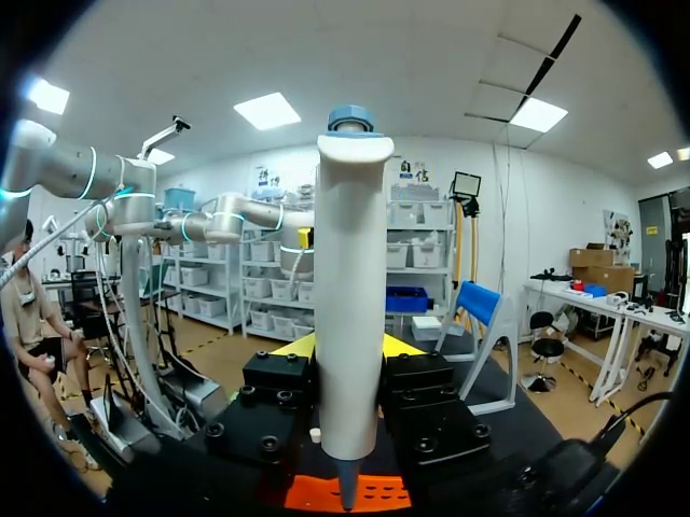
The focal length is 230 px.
| nearer of the spot at pixel (495, 367) and the spot at pixel (512, 238) | spot at pixel (495, 367) |
| the spot at pixel (164, 325) camera range (cm) | 233 |
| larger camera distance the spot at pixel (501, 280) or the spot at pixel (207, 156) | spot at pixel (207, 156) |
